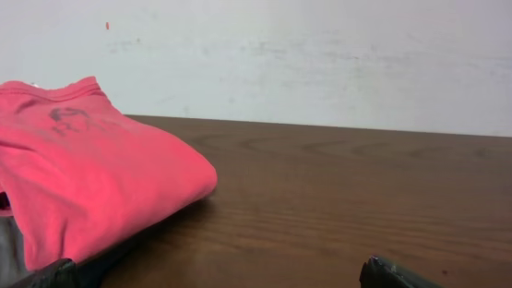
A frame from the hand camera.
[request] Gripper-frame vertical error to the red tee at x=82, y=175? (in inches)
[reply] Down: 1.3 in.
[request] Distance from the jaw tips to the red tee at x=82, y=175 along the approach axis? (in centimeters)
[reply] 12.9 cm.
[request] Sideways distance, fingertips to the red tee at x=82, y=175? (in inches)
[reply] Left: 4.1 in.
